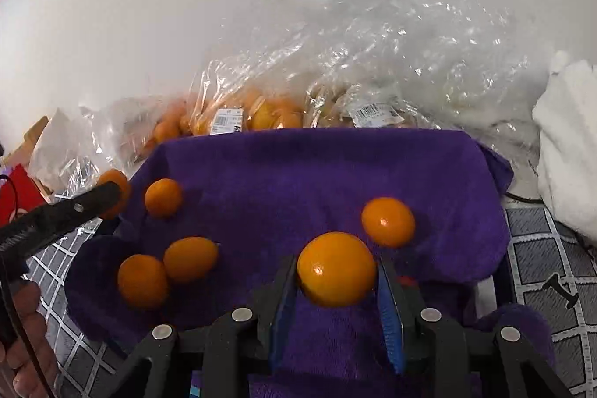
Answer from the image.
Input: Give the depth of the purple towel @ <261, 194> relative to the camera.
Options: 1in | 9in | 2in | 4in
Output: 9in
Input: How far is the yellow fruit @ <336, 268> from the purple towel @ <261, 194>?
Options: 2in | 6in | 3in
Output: 6in
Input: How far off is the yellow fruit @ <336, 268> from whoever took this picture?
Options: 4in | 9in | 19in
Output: 4in
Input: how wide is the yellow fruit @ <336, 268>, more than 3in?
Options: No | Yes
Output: No
